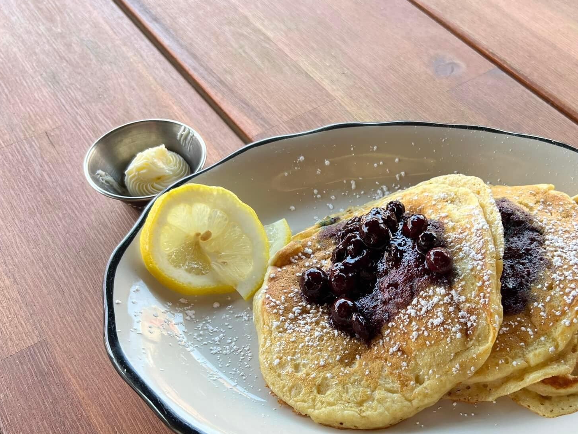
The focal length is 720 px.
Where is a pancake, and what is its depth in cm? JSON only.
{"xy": [402, 340], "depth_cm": 32.1}
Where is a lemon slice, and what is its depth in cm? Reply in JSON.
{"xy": [205, 243], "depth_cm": 37.8}
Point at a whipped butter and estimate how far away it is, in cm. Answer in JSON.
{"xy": [154, 170], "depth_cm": 42.1}
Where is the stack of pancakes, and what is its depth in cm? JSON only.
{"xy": [479, 309], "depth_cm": 31.6}
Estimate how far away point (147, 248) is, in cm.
36.1
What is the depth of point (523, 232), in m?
0.355
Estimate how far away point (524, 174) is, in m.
0.408
